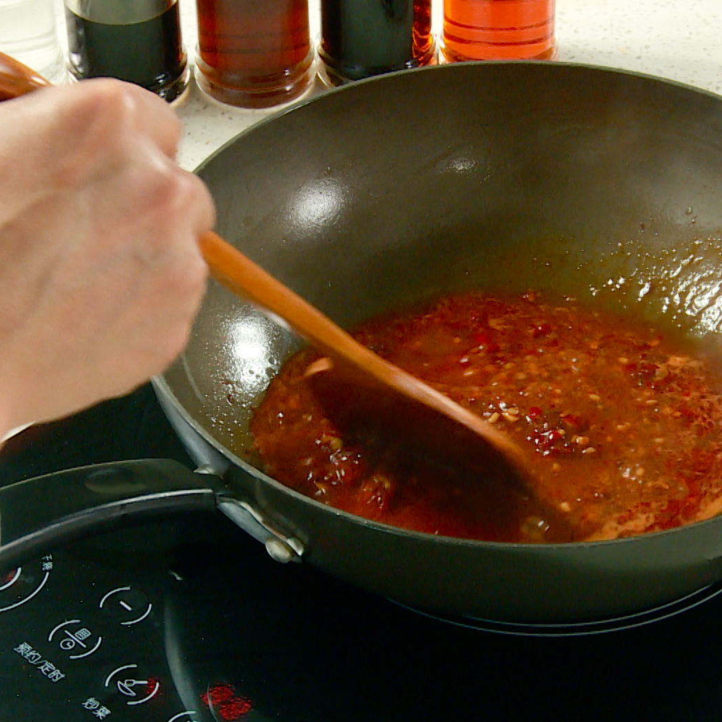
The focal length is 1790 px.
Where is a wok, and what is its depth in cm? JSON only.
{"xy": [517, 227], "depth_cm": 91.9}
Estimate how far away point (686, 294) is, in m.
0.896
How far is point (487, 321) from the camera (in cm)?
88.9
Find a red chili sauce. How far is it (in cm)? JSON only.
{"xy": [549, 402], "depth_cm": 82.7}
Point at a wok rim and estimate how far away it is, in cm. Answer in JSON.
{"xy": [577, 544], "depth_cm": 62.6}
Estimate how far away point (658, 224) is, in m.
0.906
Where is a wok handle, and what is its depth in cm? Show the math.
Position in the image: (96, 501)
Opposite edges: (1, 522), (217, 478)
Span in the image = √((217 − 1)² + (522 − 478)²) = 220 px
True span ≈ 8.2 cm
Distance = focal length × true span ÷ span in the image = 1790 × 8.2 ÷ 220 = 66.7 cm
